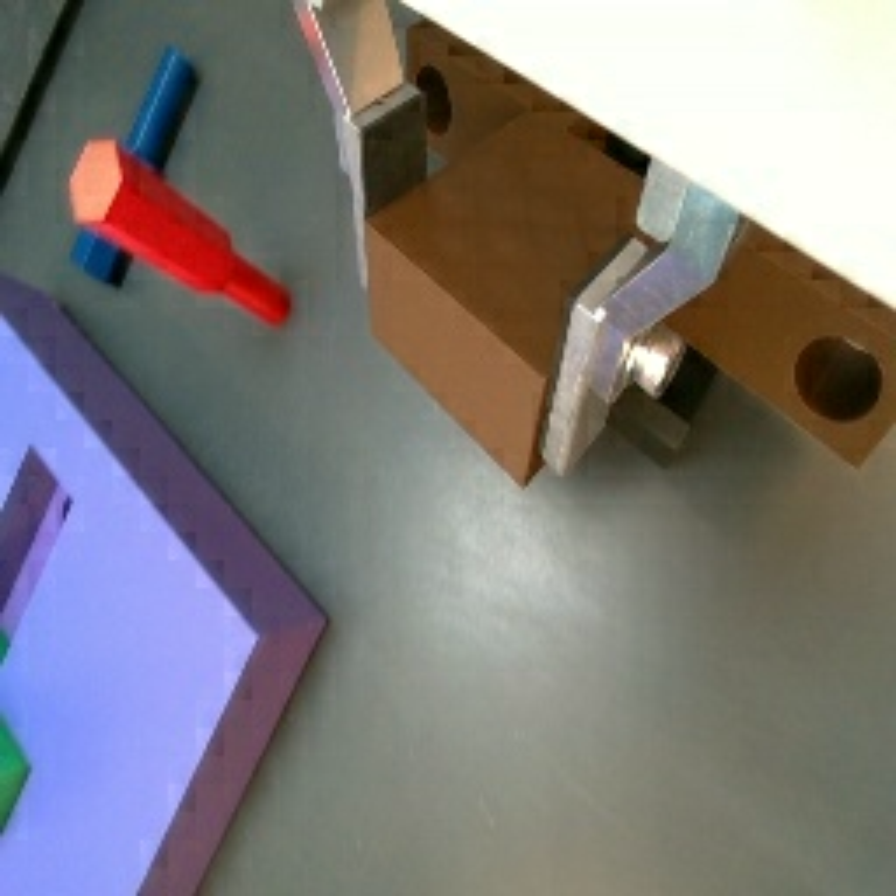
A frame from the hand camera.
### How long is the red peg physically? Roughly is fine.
roughly 0.10 m

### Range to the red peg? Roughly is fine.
roughly 0.17 m

